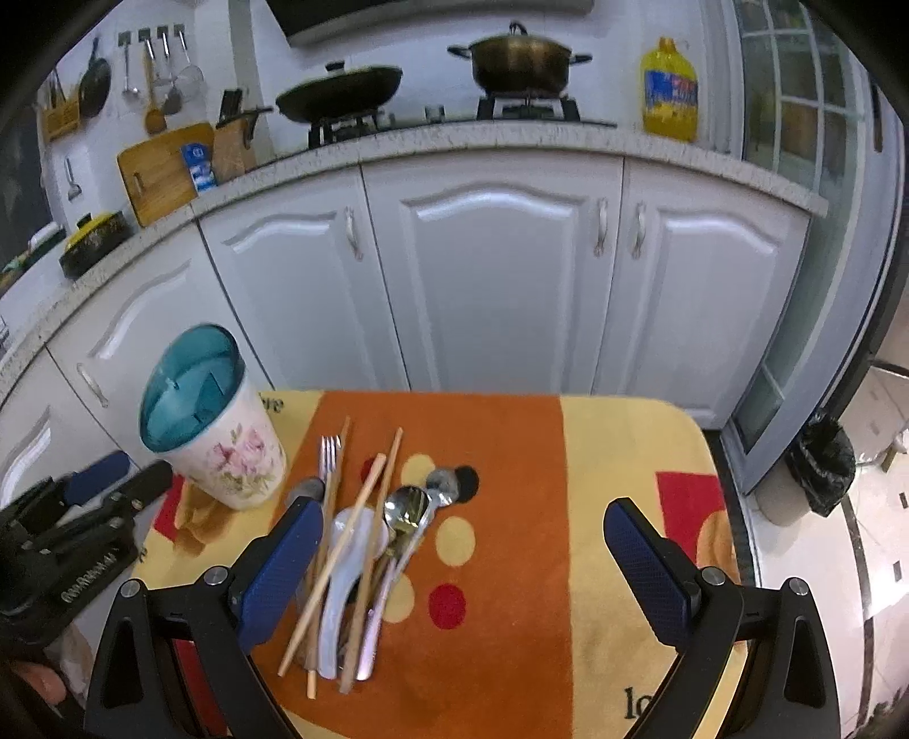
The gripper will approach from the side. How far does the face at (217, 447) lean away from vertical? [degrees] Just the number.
7
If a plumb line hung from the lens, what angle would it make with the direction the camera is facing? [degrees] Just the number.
50
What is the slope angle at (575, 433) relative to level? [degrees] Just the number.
0
